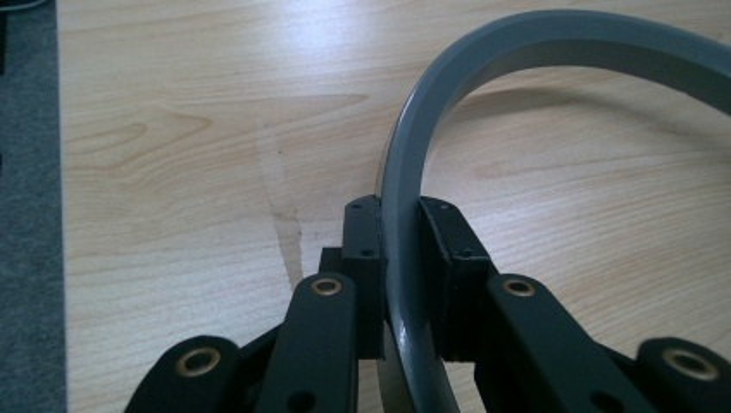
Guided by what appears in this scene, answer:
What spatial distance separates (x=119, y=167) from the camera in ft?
0.47

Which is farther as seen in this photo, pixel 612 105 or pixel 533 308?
pixel 612 105

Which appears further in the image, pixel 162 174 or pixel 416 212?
pixel 162 174

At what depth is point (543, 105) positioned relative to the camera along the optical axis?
200 mm

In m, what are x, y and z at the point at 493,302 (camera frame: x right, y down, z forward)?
(0.024, 0.017, 0.068)

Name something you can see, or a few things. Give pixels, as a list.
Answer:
- ring [414, 172]

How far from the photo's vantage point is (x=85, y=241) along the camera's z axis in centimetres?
13.0

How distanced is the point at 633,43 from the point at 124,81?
22.4 centimetres

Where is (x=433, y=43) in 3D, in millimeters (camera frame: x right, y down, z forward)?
(38, -90, 207)

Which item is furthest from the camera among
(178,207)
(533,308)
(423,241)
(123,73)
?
(123,73)

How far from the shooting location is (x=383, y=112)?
179 millimetres

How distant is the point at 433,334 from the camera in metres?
0.08

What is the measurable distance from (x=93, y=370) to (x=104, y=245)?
1.63 inches

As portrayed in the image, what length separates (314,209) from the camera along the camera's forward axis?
151 mm

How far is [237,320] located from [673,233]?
19.8 cm

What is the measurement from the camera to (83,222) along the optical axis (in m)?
0.13

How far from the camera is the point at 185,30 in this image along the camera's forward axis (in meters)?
0.18

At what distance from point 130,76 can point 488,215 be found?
0.554 feet
